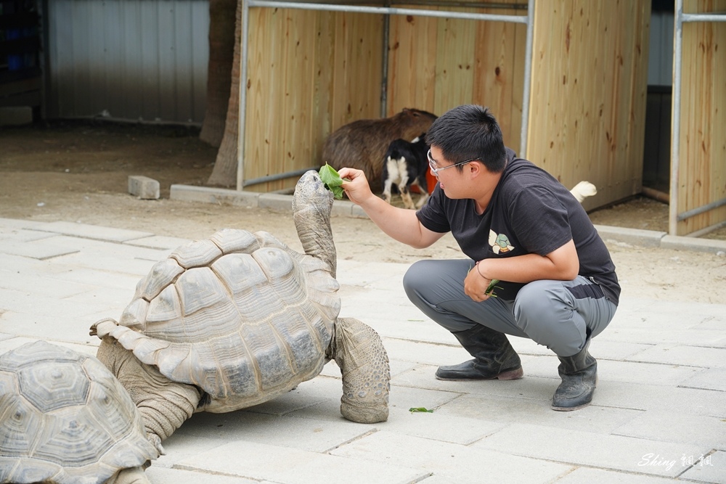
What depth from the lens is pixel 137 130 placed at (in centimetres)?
1408

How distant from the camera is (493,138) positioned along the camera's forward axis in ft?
11.5

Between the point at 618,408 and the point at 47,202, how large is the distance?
21.6 ft

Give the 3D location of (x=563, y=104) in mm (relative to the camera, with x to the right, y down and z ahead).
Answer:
(1798, -1235, 8039)

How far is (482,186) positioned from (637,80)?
664cm

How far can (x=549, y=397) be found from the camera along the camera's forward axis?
3.88m

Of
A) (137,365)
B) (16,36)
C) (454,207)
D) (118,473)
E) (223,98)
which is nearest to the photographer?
(118,473)

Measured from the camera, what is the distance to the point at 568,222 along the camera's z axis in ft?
11.7

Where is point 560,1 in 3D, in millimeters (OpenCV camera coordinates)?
(1687, -2057, 7684)

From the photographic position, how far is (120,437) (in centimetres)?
277

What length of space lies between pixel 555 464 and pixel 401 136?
6.91 meters

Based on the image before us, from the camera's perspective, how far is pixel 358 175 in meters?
3.97

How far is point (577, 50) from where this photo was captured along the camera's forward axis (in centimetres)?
812

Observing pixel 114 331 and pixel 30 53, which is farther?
pixel 30 53

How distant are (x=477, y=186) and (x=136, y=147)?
958 cm

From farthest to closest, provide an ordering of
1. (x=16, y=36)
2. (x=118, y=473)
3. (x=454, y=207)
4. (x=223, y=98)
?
(x=16, y=36) > (x=223, y=98) > (x=454, y=207) > (x=118, y=473)

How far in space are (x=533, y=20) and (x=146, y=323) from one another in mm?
5141

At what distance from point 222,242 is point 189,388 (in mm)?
579

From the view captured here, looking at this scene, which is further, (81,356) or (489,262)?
(489,262)

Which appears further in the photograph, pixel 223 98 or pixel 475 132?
pixel 223 98

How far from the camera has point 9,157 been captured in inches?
445

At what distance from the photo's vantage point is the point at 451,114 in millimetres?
3541

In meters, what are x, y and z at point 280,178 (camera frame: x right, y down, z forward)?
(-0.86, -0.66, 9.41)
